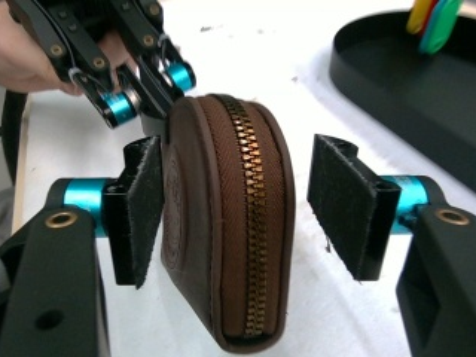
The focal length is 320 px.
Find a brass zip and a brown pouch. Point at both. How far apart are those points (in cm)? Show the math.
Brass zip: pixel (243, 124), depth ~ 10.1 cm
Brown pouch: pixel (228, 167), depth ~ 9.3 cm
Difference across the image ~ 1.5 cm
Depth difference = 10.1 - 9.3 = 0.8 cm
Total distance = sqrt(difference across the image**2 + depth difference**2) = sqrt(1.5**2 + 0.8**2) = 1.7 cm
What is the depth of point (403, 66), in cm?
31.1
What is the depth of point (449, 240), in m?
0.064
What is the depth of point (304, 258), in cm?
18.7
